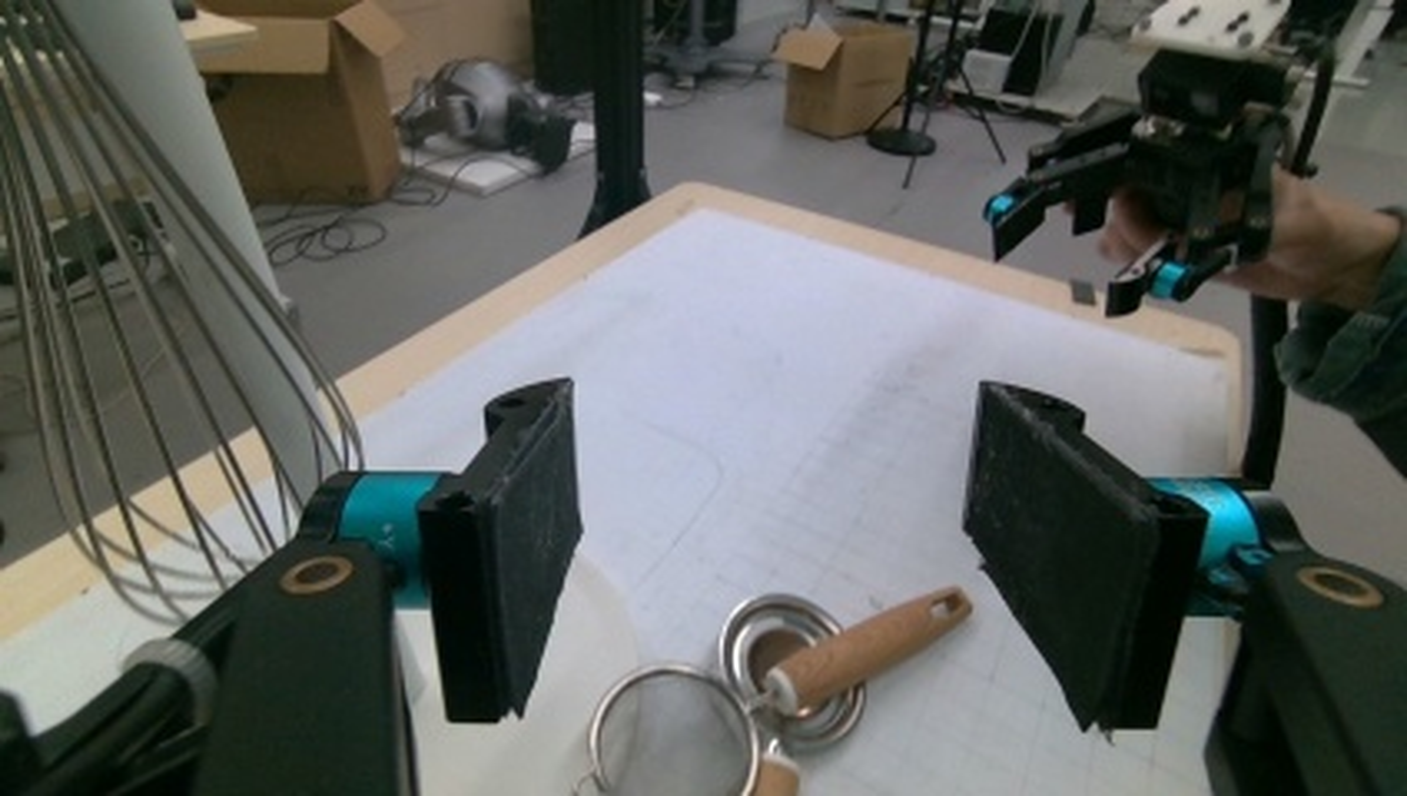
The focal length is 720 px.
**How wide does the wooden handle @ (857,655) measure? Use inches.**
approx. 0.9 inches

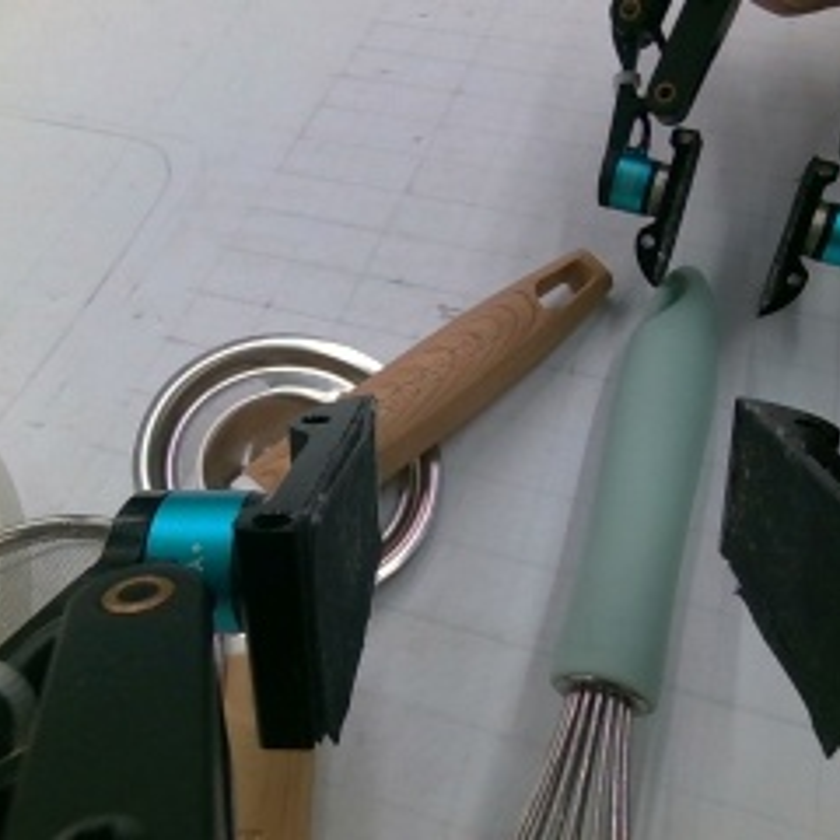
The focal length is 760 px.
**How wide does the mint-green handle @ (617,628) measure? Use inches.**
approx. 0.9 inches

